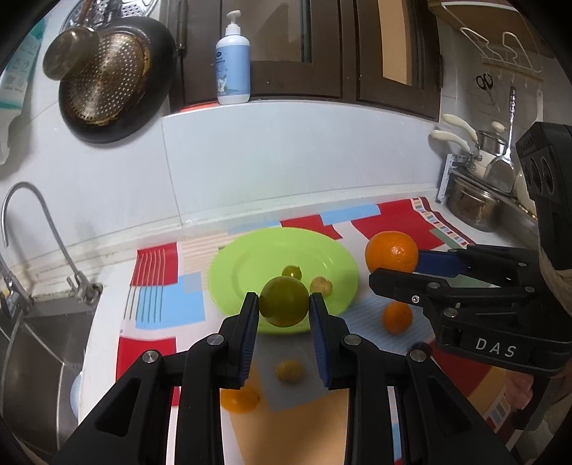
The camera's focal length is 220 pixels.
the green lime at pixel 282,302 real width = 1.1 in
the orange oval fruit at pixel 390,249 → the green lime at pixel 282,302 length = 3.1 in
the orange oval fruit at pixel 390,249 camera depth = 5.2 in
